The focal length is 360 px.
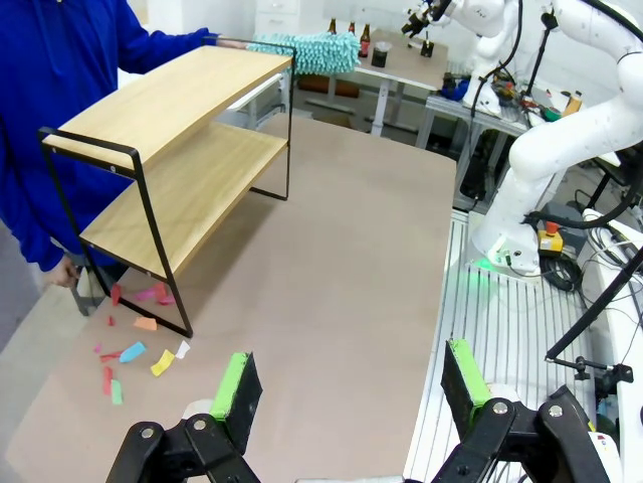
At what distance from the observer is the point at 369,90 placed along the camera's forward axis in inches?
134.46

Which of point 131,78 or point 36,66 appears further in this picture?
point 131,78

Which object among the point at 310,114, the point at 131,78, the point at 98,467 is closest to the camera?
the point at 98,467

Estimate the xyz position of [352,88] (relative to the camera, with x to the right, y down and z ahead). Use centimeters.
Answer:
(24.9, -158.5, 340.3)

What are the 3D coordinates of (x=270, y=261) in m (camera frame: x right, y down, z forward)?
(-0.111, 0.027, 0.718)

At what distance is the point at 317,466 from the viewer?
462mm

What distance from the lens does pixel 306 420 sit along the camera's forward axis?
1.674 feet

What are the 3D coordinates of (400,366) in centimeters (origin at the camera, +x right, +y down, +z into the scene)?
(12.4, 20.1, 58.7)

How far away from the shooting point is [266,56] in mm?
596

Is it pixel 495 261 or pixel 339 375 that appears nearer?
pixel 339 375

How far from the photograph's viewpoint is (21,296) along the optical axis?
140.7cm

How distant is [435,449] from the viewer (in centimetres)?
61.0

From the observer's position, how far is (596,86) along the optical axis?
2845 millimetres

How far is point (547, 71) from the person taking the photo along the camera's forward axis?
2.961 metres

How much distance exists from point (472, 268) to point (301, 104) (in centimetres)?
275.4

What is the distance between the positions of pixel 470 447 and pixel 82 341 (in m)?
0.668

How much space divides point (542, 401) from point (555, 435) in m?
0.796

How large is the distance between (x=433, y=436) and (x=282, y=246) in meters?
0.491

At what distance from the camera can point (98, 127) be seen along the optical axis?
1.286 feet

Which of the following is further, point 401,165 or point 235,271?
point 401,165

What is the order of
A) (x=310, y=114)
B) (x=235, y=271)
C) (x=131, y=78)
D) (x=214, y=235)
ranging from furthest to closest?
(x=310, y=114) > (x=131, y=78) > (x=214, y=235) > (x=235, y=271)

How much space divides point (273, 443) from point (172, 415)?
161 millimetres

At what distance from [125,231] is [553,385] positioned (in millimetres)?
949
